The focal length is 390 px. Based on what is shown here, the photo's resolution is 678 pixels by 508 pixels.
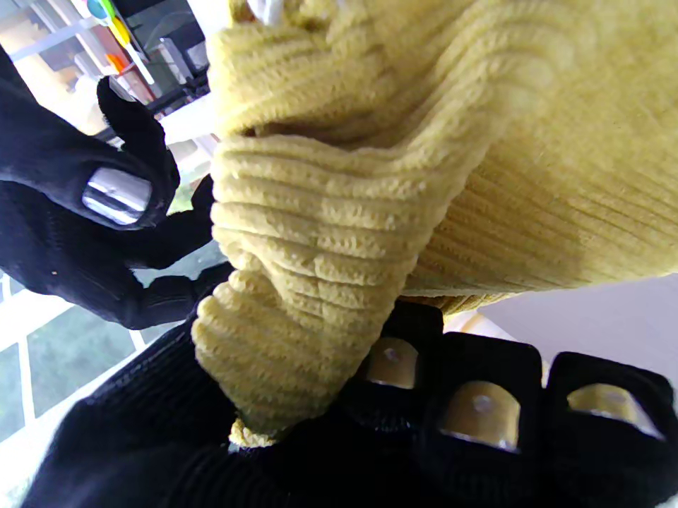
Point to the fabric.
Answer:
(489, 142)

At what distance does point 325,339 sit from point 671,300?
1.012 feet

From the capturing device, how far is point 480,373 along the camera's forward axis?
89 mm

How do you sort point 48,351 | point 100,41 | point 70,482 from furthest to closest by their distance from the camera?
point 100,41 → point 48,351 → point 70,482

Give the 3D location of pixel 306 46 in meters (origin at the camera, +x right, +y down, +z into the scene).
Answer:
(-0.007, -0.043, 0.082)

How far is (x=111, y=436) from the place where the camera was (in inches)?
3.04

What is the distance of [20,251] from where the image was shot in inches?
5.92

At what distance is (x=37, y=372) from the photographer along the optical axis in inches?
23.74

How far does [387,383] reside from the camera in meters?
0.090

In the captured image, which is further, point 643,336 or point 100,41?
point 100,41

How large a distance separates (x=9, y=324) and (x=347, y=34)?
854mm

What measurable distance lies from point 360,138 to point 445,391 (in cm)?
6.1

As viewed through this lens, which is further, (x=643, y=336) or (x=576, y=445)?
(x=643, y=336)

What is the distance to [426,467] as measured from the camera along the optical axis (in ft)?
0.248

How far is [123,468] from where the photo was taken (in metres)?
0.071

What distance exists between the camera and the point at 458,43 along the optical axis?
81mm

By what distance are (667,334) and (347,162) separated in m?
0.341

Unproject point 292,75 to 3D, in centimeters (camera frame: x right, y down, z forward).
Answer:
(-1.0, -3.7, 8.4)
